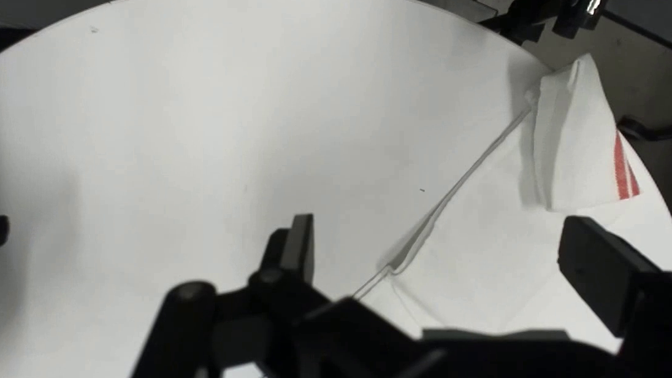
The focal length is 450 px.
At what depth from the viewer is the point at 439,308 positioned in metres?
0.459

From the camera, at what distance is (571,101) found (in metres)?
0.364

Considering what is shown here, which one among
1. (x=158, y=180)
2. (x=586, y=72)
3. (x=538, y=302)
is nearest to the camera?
(x=586, y=72)

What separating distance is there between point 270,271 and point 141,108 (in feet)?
1.076

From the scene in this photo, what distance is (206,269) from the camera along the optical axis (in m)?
0.435

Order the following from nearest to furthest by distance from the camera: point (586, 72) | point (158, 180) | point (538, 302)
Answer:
1. point (586, 72)
2. point (158, 180)
3. point (538, 302)

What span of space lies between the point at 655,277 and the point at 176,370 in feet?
0.392

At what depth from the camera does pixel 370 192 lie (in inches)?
16.61

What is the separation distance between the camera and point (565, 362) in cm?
9.0

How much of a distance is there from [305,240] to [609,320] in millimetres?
93

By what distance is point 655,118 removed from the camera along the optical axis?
1169mm

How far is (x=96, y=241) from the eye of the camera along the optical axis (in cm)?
42.5

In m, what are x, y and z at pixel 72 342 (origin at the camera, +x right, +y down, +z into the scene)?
(-0.256, 0.150, 0.451)

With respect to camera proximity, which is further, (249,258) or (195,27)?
(249,258)

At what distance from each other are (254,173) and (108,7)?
18.0 centimetres

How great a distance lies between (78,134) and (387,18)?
0.286 meters

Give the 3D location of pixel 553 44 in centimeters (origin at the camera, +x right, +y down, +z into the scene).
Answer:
(54.9, -36.4, 110.9)

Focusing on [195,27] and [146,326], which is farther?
[146,326]

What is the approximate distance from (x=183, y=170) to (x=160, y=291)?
0.404 feet

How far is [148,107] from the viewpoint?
1.297 ft

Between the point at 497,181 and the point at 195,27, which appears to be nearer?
the point at 195,27

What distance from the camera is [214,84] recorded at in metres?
0.392

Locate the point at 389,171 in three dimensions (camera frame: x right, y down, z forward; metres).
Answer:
(0.050, -0.016, 0.418)
